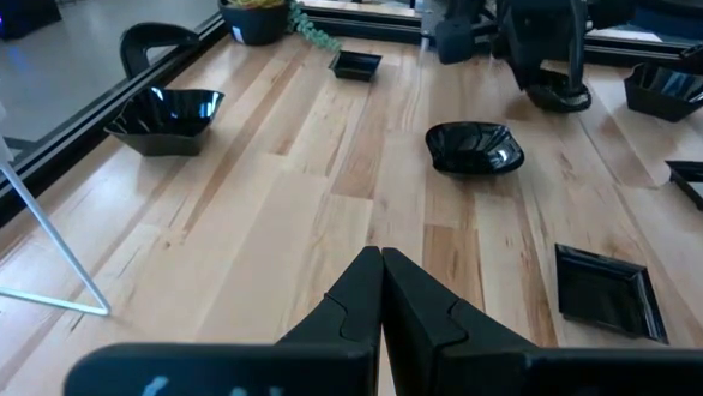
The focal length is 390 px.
Question: The spot at (x=503, y=178) is how far from the camera? Give it in centimetres. Return JSON.
Answer: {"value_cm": 37.5}

Question: What's the spatial distance between the spot at (x=277, y=312) and the spot at (x=626, y=292)? Give it in centimetres. Return JSON.
Answer: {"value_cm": 24.4}

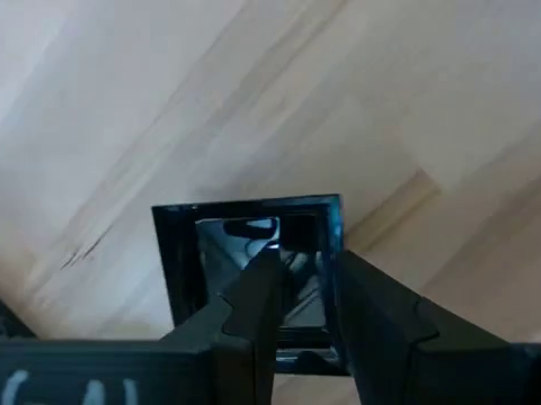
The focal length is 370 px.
Question: The spot at (x=85, y=163) is how far from the camera? Give it in centimetres. Return JSON.
Answer: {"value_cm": 14.4}

Question: What's the spatial distance between the spot at (x=306, y=288) and the spot at (x=209, y=101)? Give it in centimetres. Return JSON.
Answer: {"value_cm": 7.2}

